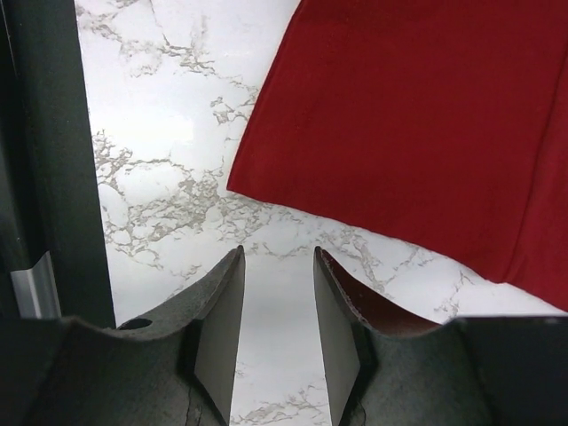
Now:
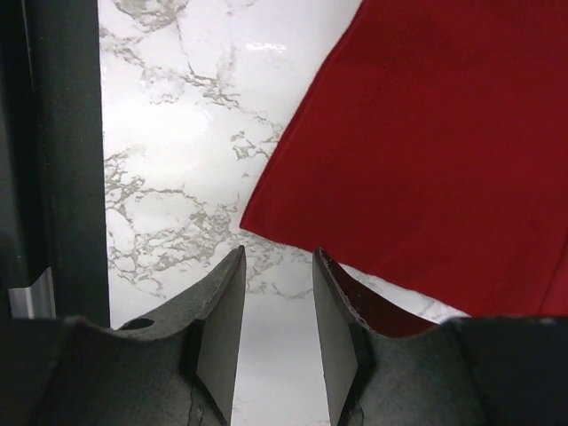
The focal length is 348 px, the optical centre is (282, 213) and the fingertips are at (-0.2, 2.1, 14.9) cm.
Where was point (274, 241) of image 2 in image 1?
[261, 202]
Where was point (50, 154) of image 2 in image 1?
[38, 138]
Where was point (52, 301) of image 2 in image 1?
[53, 283]
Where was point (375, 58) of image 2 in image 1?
[337, 14]
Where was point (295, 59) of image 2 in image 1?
[262, 22]
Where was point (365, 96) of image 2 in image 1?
[331, 51]
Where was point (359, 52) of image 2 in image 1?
[321, 10]
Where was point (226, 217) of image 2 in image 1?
[213, 182]
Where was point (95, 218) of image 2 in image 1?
[88, 198]
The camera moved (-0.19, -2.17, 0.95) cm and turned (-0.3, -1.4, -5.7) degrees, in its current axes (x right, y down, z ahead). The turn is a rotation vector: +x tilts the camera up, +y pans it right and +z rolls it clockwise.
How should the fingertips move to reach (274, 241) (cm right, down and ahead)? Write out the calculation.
Same point in image 1: (261, 202)
Lens distortion: small
With the camera's turn undone = (261, 202) rotated by (0.3, 1.4, 5.7) degrees = (271, 199)
Parallax in y = 199 - 241 = -42 px
Pixels from centre = 199 - 213 = -14 px
Depth = (focal length * move down - pixels from centre * move ahead) / parallax = (348 * (-2.17) - (-14) * 0.95) / (-42) = (-755.16 - (-13.3)) / (-42) = -741.86 / (-42) = 17.7 cm
Right of the camera = (x - centre x) * depth / focal length = (274 - 282) * 17.7 / 348 = -0.4 cm
Down from the camera = (y - centre y) * depth / focal length = (241 - 213) * 17.7 / 348 = 1.4 cm
From the fingertips = (right, down, depth) - fingertips = (-0.4, 1.4, 17.7) - (-0.2, 2.1, 14.9) = (-0.2, -0.7, 2.8) cm
Between the fingers? no
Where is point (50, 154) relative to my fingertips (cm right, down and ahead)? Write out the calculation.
Same point in image 1: (38, 138)
Lens distortion: small
With the camera's turn undone = (38, 138) rotated by (0.3, 1.4, 5.7) degrees = (59, 114)
Parallax in y = 114 - 154 = -40 px
Pixels from centre = 114 - 213 = -99 px
Depth = (focal length * move down - pixels from centre * move ahead) / parallax = (348 * (-2.17) - (-99) * 0.95) / (-40) = (-755.16 - (-94.05)) / (-40) = -661.11 / (-40) = 16.5 cm
Right of the camera ~ -11.2 cm
Down from the camera ~ -2.8 cm
From the fingertips = (right, down, depth) - fingertips = (-11.2, -2.8, 16.5) - (-0.2, 2.1, 14.9) = (-11.0, -4.9, 1.6) cm
Between the fingers? no
